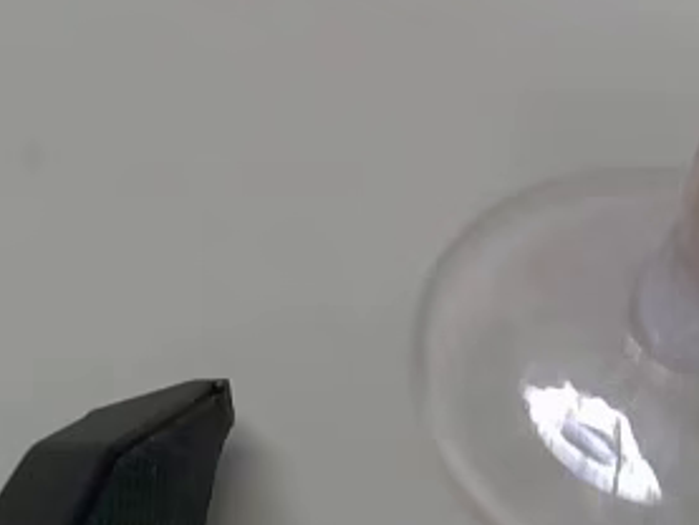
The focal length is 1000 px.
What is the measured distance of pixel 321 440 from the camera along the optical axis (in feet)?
0.37

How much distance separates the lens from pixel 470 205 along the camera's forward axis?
142 millimetres

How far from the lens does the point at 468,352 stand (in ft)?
0.40

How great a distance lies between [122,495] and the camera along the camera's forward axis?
75mm

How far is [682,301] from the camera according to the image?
11.9cm

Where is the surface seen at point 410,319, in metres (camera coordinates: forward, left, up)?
(0.125, -0.008, -0.007)

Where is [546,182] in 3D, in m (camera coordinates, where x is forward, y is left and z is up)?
(0.144, -0.029, 0.012)

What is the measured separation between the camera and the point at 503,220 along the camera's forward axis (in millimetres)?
138

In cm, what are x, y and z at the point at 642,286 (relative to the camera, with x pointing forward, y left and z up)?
(12.5, -3.8, -0.3)

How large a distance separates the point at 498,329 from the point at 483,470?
0.070 ft

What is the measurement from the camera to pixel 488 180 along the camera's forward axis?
14.5 cm

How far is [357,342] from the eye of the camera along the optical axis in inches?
4.83

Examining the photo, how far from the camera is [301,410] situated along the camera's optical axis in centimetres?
11.5
